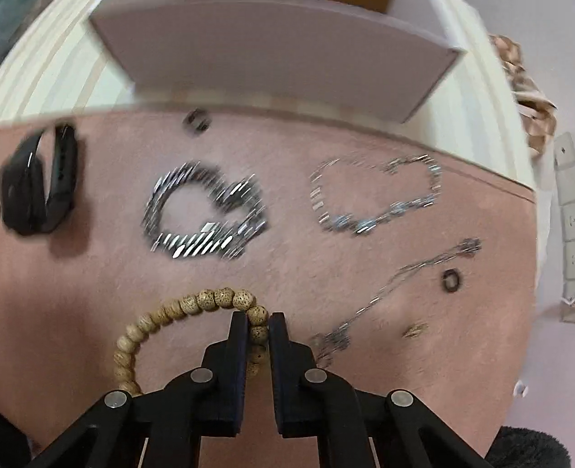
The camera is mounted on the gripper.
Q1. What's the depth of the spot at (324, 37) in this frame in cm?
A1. 11.0

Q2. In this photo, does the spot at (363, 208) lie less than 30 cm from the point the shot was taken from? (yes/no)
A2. Yes

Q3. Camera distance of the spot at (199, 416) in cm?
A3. 5.8

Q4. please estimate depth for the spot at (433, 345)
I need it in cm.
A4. 12.7

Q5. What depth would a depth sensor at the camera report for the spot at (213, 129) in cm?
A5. 14.1

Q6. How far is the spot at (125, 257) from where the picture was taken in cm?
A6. 12.4

